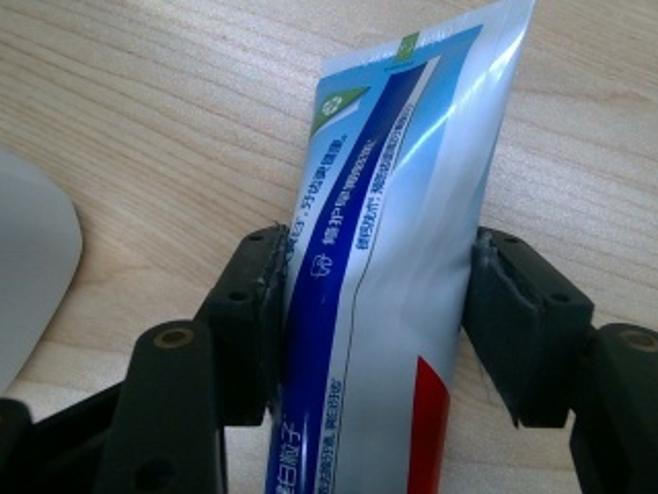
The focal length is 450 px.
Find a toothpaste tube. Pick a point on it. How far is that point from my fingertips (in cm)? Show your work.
Where the fingertips would meet: at (377, 272), depth ≈ 11.2 cm
Toothpaste tube: at (412, 95), depth ≈ 9.8 cm
Forward = object depth - fingertip depth = 9.8 - 11.2 = -1.4 cm
Right of the fingertips ≈ 0.6 cm
Down from the fingertips ≈ -4.0 cm
Total distance = √(forward² + right² + down²) = √((-1.4)² + 0.6² + (-4.0)²) = 4.3 cm
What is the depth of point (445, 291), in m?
0.083
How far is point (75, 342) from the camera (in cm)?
12.1
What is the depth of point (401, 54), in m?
0.100
